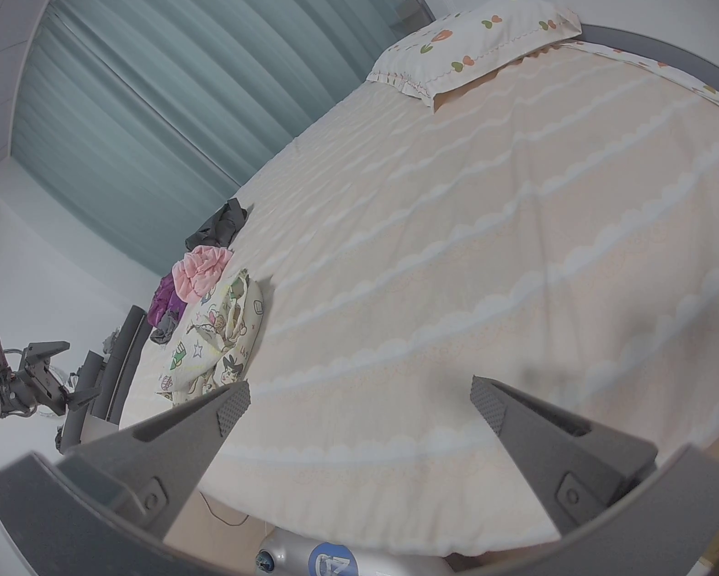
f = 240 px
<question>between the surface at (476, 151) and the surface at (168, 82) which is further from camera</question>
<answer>the surface at (168, 82)</answer>
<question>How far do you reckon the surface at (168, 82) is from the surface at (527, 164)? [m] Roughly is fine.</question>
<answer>approx. 1.95 m</answer>
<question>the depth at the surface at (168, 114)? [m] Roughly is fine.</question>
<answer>approx. 1.05 m</answer>
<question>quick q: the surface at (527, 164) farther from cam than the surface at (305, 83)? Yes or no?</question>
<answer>no</answer>
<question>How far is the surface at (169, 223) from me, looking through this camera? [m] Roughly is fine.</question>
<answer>approx. 1.73 m</answer>
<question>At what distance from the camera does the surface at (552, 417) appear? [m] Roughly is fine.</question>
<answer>approx. 0.05 m</answer>
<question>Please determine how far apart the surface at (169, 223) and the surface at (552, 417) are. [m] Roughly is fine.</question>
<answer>approx. 2.51 m</answer>
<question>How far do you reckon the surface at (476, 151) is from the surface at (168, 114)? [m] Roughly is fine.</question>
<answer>approx. 1.92 m</answer>
